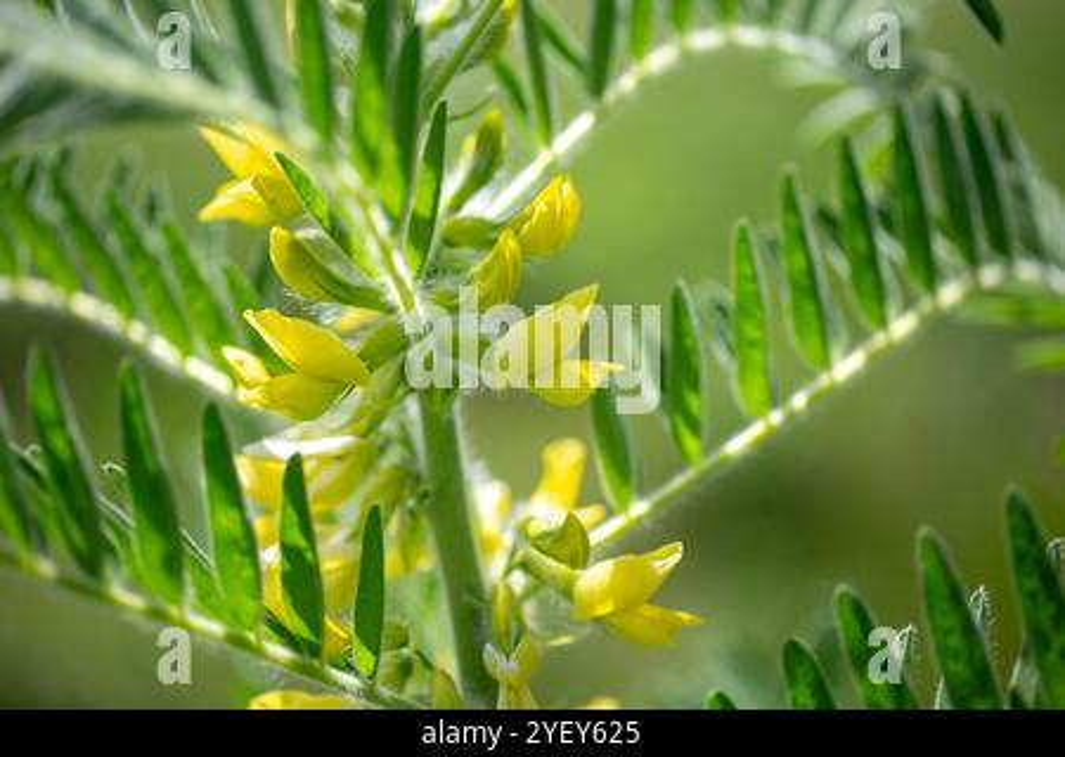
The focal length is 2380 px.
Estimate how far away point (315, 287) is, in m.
0.256
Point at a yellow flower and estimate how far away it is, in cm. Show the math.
Pixel: (304, 363)
Edges: (226, 356), (368, 379)
Size in pixels = √((368 − 226)² + (379 − 356)²) = 144 px
Real size ≈ 1.6 cm
Distance from the camera = focal length × real size ÷ size in pixels = 2380 × 1.6 ÷ 144 = 26.4 cm
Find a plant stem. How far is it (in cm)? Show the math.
Pixel: (457, 547)
Edges: (431, 393), (481, 706)
Size in pixels = √((481 − 431)² + (706 − 393)²) = 317 px
Real size ≈ 3.7 cm
Distance from the camera = focal length × real size ÷ size in pixels = 2380 × 3.7 ÷ 317 = 27.8 cm
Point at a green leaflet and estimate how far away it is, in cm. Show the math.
Pixel: (150, 495)
Edges: (126, 367), (171, 604)
Size in pixels = √((171 − 126)² + (604 − 367)²) = 241 px
Real size ≈ 2.4 cm
Distance from the camera = focal length × real size ÷ size in pixels = 2380 × 2.4 ÷ 241 = 23.7 cm
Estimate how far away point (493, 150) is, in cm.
27.4
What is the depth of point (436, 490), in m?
0.277
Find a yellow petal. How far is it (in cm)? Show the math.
Pixel: (308, 348)
Edges: (247, 313), (368, 379)
Size in pixels = √((368 − 247)² + (379 − 313)²) = 138 px
Real size ≈ 1.5 cm
Distance from the camera = focal length × real size ÷ size in pixels = 2380 × 1.5 ÷ 138 = 25.9 cm
